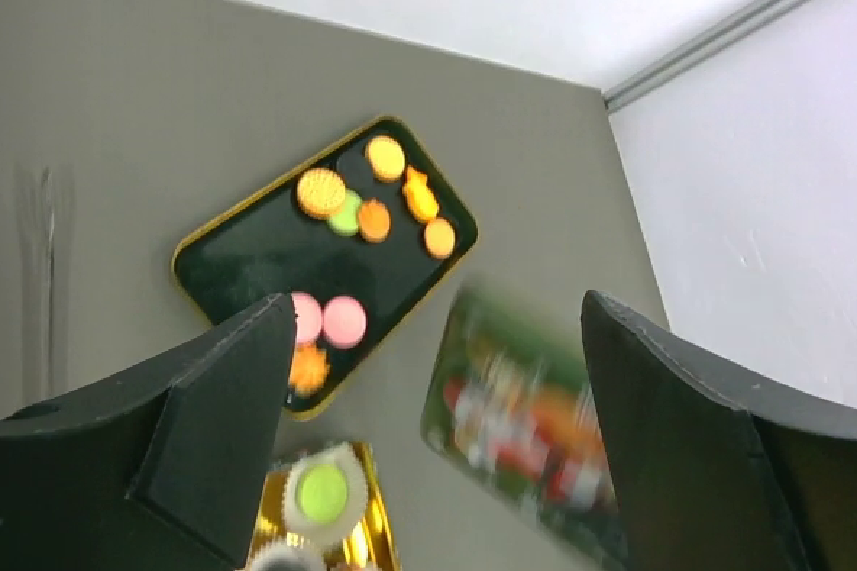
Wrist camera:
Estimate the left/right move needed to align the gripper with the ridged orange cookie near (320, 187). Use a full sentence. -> Centering the tool tip on the ridged orange cookie near (320, 187) calls for a sideways translation of 11.5 cm left.
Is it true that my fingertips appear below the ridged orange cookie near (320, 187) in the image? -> Yes.
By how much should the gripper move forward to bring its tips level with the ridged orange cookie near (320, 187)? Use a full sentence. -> The ridged orange cookie near (320, 187) lies ahead of the gripper tips, along the gripper axis, by 31.1 cm.
